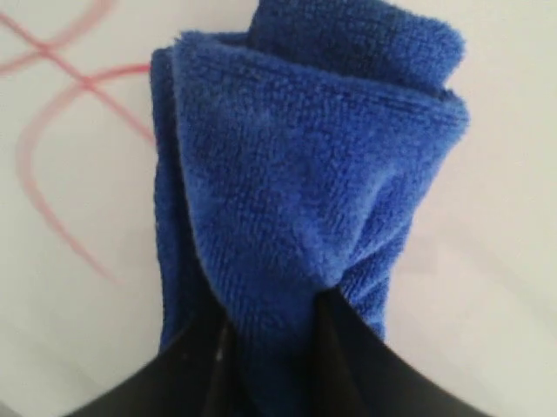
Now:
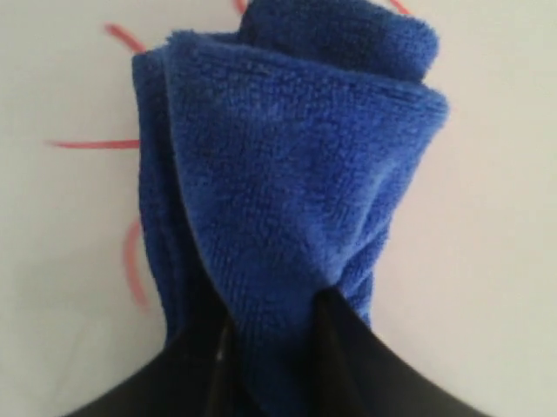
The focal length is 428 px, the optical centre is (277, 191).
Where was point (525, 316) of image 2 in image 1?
[548, 234]
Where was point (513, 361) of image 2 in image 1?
[539, 288]
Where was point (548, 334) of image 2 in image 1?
out of view
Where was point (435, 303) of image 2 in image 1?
[426, 224]
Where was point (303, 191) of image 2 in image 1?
moved
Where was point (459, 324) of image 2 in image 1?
[461, 246]
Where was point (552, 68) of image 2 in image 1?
out of view
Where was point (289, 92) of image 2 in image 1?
moved
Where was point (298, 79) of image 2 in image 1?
moved
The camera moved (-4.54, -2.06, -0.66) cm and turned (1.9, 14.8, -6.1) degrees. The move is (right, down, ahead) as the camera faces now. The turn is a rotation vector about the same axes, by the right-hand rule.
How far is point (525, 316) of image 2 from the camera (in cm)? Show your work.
Match in image 1: (548, 234)
Lens distortion: small
Without the rotation = (548, 234) rotated by (-1.9, -14.8, 6.1) degrees = (407, 263)
Disparity in x = 407 - 525 = -118 px
Pixels from centre = 407 - 277 = 130 px
Depth = (focal length * move right - pixels from centre * move ahead) / disparity = (428 * (-4.54) - 130 * (-0.66)) / (-118) = (-1943.12 - (-85.8)) / (-118) = -1857.32 / (-118) = 15.7 cm
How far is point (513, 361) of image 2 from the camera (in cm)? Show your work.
Match in image 1: (539, 288)
Lens distortion: small
Without the rotation = (539, 288) rotated by (-1.9, -14.8, 6.1) degrees = (396, 311)
Disparity in x = 396 - 513 = -117 px
Pixels from centre = 396 - 277 = 119 px
Depth = (focal length * move right - pixels from centre * move ahead) / disparity = (428 * (-4.54) - 119 * (-0.66)) / (-117) = (-1943.12 - (-78.54)) / (-117) = -1864.58 / (-117) = 15.9 cm
